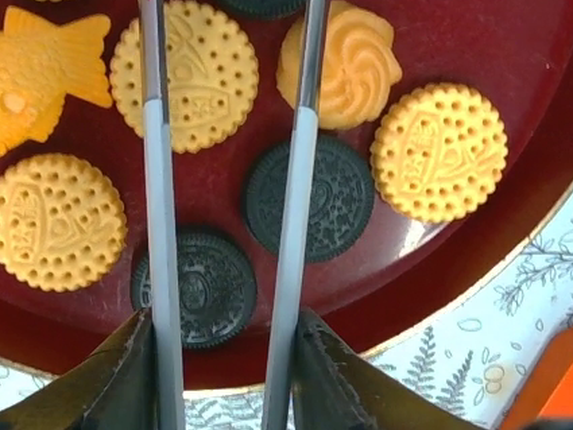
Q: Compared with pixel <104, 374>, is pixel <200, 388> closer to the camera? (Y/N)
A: N
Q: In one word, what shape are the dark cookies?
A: Round
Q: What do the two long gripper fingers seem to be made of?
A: Shiny metal
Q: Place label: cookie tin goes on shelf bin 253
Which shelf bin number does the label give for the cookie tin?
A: Bin 253
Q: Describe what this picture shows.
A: Two long gripper fingers reach over a dark red tray holding several light and dark cookies, with a white patterned surface underneath.
